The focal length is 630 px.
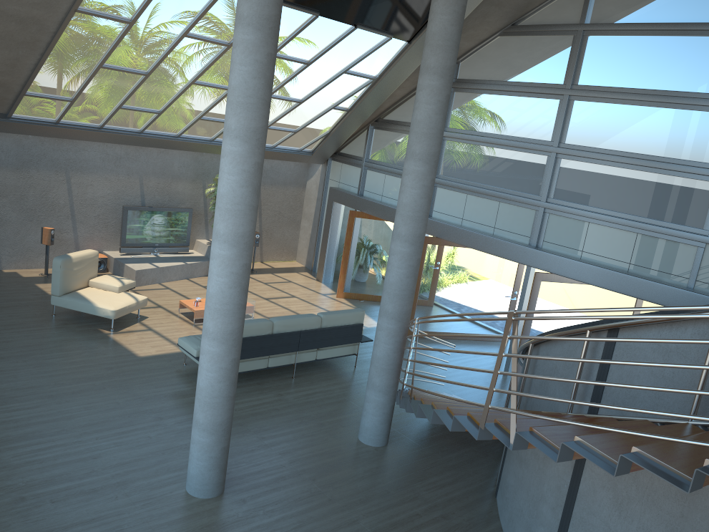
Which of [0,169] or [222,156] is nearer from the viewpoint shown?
[222,156]

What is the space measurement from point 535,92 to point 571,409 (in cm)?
667

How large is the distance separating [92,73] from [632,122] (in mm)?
8125

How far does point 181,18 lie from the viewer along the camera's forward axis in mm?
8791

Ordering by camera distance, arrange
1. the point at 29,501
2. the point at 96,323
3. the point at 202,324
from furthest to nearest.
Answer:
the point at 202,324, the point at 96,323, the point at 29,501

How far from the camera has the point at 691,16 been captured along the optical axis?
864cm

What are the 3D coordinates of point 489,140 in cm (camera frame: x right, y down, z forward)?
(235, -218, 1106)

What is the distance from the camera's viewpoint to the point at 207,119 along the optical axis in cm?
1214

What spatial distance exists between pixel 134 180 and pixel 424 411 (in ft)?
34.5

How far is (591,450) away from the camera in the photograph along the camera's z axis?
3.37m

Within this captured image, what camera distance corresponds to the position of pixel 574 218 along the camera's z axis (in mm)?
9928

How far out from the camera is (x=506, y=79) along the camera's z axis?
1084cm

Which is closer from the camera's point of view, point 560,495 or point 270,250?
point 560,495

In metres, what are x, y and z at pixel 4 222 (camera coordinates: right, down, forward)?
(-6.71, -0.84, 12.17)

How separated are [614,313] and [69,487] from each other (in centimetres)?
852

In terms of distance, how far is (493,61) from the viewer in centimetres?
1105

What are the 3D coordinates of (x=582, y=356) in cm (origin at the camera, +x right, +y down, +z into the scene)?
(180, 72, 503)

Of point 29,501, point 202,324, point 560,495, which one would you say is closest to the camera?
point 560,495

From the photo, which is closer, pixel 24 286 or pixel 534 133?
pixel 534 133

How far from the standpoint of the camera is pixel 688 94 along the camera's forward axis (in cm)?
867

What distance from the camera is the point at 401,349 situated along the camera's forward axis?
7.51m

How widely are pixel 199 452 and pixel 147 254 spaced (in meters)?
8.55

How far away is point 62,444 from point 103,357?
2455 millimetres
